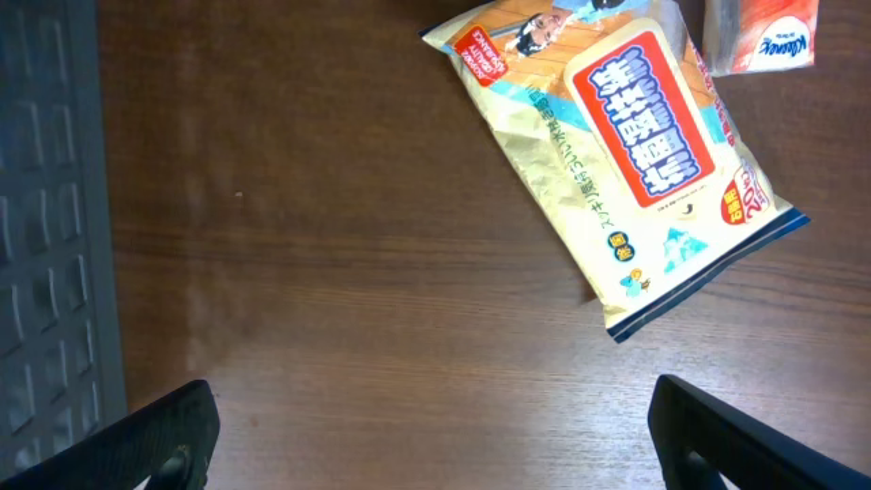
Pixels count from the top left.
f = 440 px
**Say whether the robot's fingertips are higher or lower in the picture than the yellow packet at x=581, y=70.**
lower

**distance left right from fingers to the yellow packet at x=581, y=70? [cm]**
right 7.7

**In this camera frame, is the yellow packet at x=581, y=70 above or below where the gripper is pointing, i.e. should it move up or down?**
up

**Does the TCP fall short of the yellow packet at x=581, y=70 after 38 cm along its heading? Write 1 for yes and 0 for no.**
0

